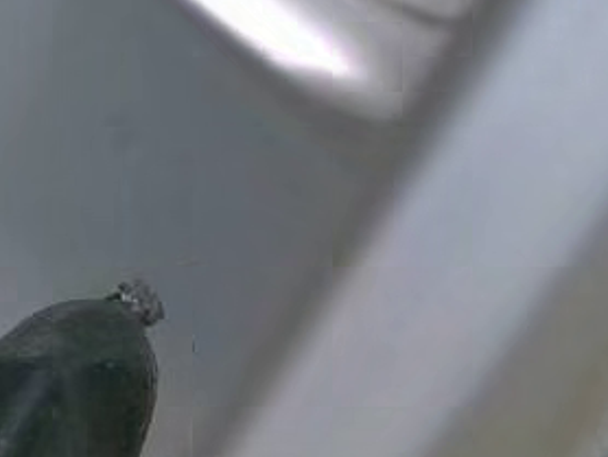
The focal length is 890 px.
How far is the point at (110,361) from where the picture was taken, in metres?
0.085 m
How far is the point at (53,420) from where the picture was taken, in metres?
0.073 m
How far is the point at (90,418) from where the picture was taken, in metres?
0.081 m
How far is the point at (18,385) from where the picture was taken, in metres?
0.073 m
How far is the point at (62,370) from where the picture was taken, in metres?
0.077 m
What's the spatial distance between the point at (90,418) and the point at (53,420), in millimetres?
8 mm
